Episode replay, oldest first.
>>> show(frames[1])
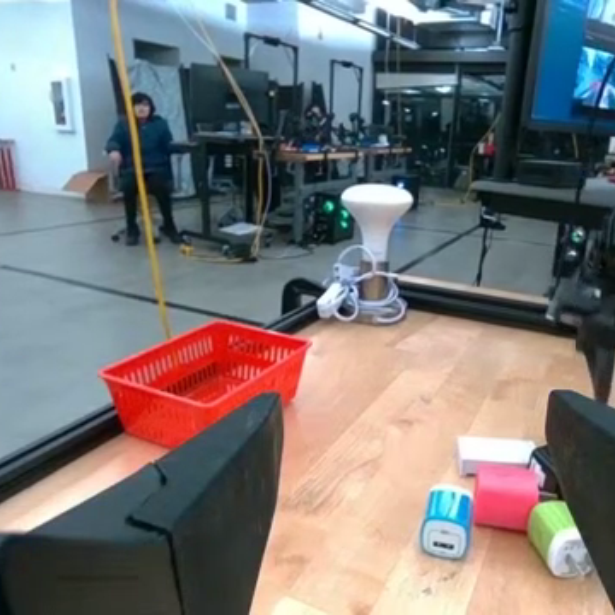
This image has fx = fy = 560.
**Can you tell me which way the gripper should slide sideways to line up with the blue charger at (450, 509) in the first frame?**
right

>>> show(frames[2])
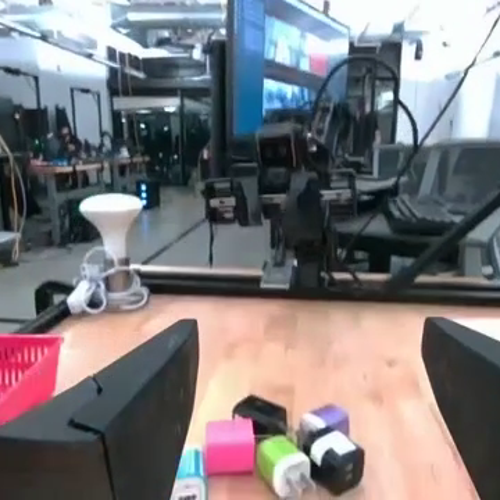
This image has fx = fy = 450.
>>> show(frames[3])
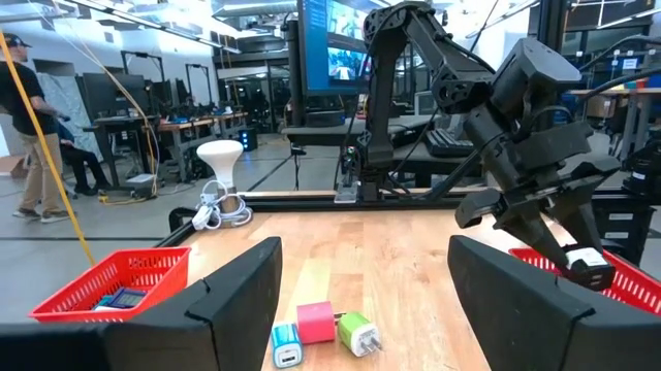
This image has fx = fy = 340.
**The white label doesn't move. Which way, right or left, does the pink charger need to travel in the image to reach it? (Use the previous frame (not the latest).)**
right

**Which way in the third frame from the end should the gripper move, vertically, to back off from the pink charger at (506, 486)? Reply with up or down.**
up

